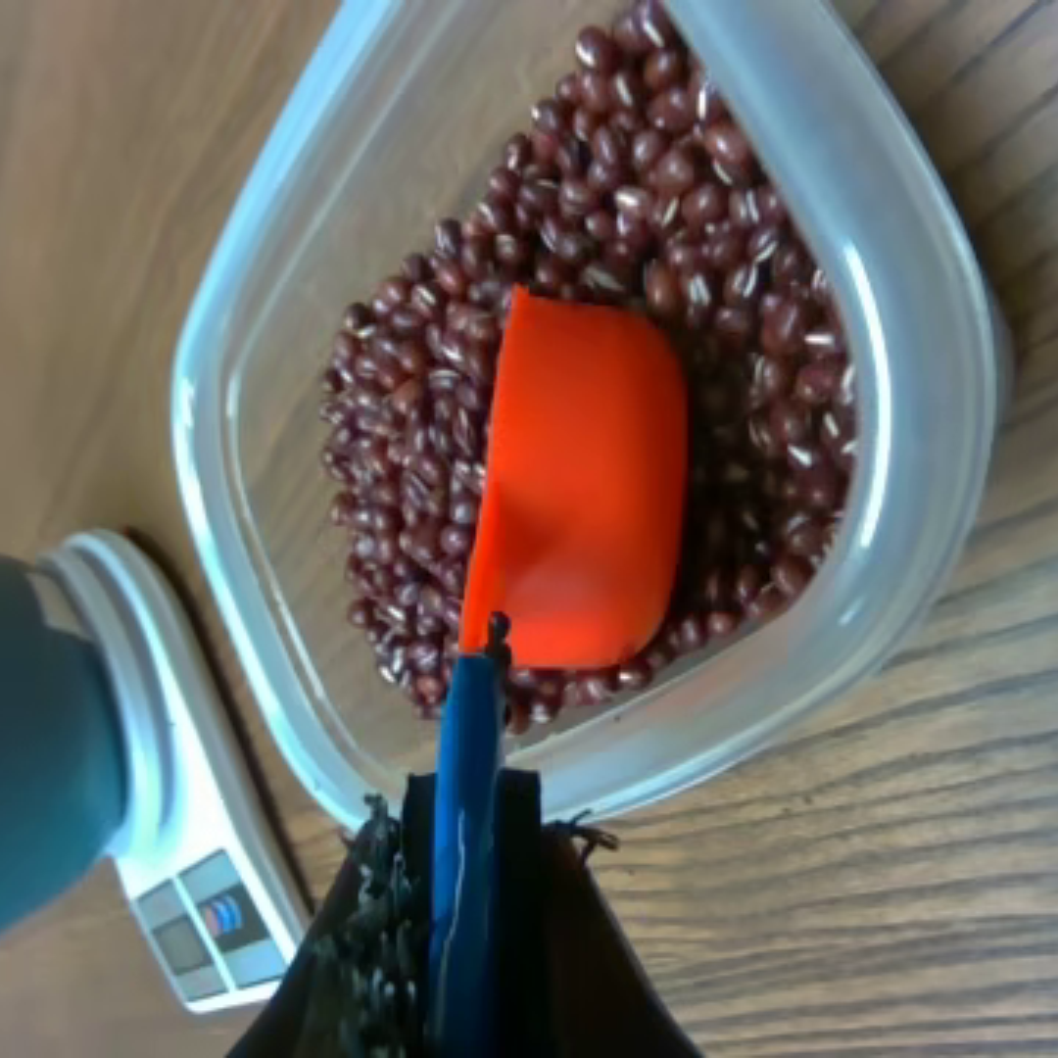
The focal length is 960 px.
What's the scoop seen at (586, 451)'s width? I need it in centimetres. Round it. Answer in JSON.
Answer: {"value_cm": 3}
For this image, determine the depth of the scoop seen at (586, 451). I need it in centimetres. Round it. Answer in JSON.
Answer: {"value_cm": 14}
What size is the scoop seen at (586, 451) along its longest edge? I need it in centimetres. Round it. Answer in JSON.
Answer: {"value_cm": 6}
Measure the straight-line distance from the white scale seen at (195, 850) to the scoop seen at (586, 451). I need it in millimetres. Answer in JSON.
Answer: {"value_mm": 323}
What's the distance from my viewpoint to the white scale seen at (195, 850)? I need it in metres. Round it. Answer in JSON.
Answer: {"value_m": 0.39}
